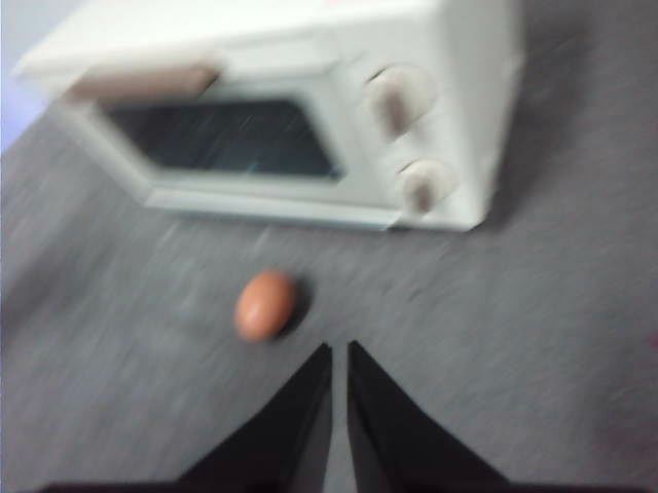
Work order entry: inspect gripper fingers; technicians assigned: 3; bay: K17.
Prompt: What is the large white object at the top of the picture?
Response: A toy oven

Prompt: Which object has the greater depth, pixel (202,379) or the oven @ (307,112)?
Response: pixel (202,379)

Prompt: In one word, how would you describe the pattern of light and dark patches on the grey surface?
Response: Mottled

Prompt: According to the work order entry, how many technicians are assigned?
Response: 3 technicians

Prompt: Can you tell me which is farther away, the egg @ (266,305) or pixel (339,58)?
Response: the egg @ (266,305)

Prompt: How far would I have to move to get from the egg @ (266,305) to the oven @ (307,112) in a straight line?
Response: about 148 mm

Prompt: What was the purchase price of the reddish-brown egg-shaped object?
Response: The price of that object cannot be determined from the photo.

